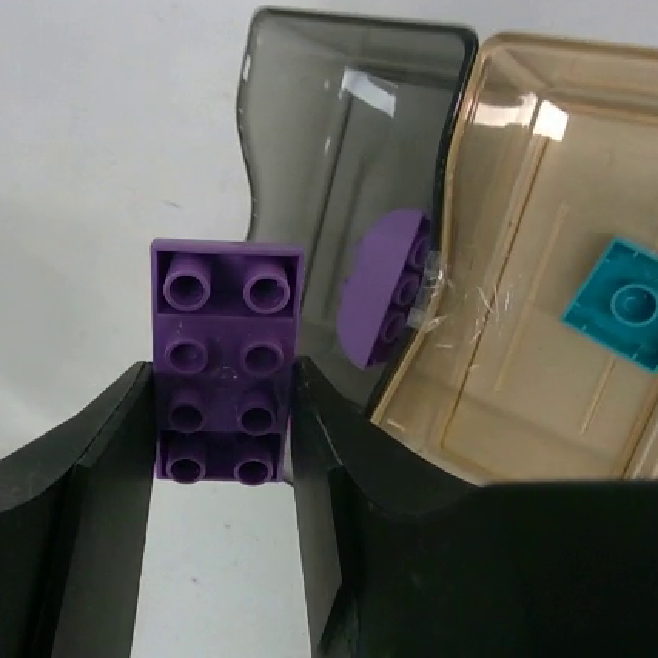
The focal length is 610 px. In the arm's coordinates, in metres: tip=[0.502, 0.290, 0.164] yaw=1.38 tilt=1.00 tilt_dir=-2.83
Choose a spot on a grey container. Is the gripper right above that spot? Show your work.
Grey container: at (305, 119)
Going straight down, the gripper lands at: (225, 371)
Offset right in the picture ≈ -0.052 m, ignoring height (the point only appears right of the landing spot because of the viewpoint)
Offset up in the picture ≈ 0.091 m
Picture right, in the arm's axes = (cos(yaw), sin(yaw)) = (cos(1.38), sin(1.38)) = (0.190, 0.982)
Picture up, in the arm's axes = (-sin(yaw), cos(yaw)) = (-0.982, 0.190)
Move = offset right × picture right + offset up × picture up = -0.052 × (0.190, 0.982) + 0.091 × (-0.982, 0.190) = (-0.099, -0.034) m
Goal = tip + move = (0.502, 0.290) + (-0.099, -0.034) = (0.403, 0.256) m
Distance to move = √((-0.099)² + (-0.034)²) = 0.105 m
Lined up (within 0.02 m)? 0.105 ≥ 0.02, so no
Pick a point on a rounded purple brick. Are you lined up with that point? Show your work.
Rounded purple brick: at (386, 288)
Going straight down, the gripper lands at: (225, 371)
Offset right in the picture ≈ 0.000 m
Offset up in the picture ≈ 0.016 m
Picture right, in the arm's axes = (cos(yaw), sin(yaw)) = (cos(1.38), sin(1.38)) = (0.190, 0.982)
Picture up, in the arm's axes = (-sin(yaw), cos(yaw)) = (-0.982, 0.190)
Move = offset right × picture right + offset up × picture up = 0.000 × (0.190, 0.982) + 0.016 × (-0.982, 0.190) = (-0.016, 0.003) m
Goal = tip + move = (0.502, 0.290) + (-0.016, 0.003) = (0.486, 0.293) m
Distance to move = √((-0.016)² + 0.003²) = 0.016 m
Lined up (within 0.02 m)? 0.016 < 0.02, so yes
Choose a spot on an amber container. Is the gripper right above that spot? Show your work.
Amber container: at (523, 412)
Going straight down, the gripper lands at: (225, 371)
Offset right in the picture ≈ 0.039 m
Offset up in the picture ≈ -0.031 m
Picture right, in the arm's axes = (cos(yaw), sin(yaw)) = (cos(1.38), sin(1.38)) = (0.190, 0.982)
Picture up, in the arm's axes = (-sin(yaw), cos(yaw)) = (-0.982, 0.190)
Move = offset right × picture right + offset up × picture up = 0.039 × (0.190, 0.982) + (-0.031) × (-0.982, 0.190) = (0.038, 0.032) m
Goal = tip + move = (0.502, 0.290) + (0.038, 0.032) = (0.540, 0.322) m
Distance to move = √(0.038² + 0.032²) = 0.050 m
Lined up (within 0.02 m)? 0.050 ≥ 0.02, so no
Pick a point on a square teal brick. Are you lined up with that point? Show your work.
Square teal brick: at (641, 304)
Going straight down, the gripper lands at: (225, 371)
Offset right in the picture ≈ 0.078 m
Offset up in the picture ≈ 0.012 m
Picture right, in the arm's axes = (cos(yaw), sin(yaw)) = (cos(1.38), sin(1.38)) = (0.190, 0.982)
Picture up, in the arm's axes = (-sin(yaw), cos(yaw)) = (-0.982, 0.190)
Move = offset right × picture right + offset up × picture up = 0.078 × (0.190, 0.982) + 0.012 × (-0.982, 0.190) = (0.003, 0.079) m
Goal = tip + move = (0.502, 0.290) + (0.003, 0.079) = (0.505, 0.369) m
Distance to move = √(0.003² + 0.079²) = 0.079 m
Lined up (within 0.02 m)? 0.079 ≥ 0.02, so no
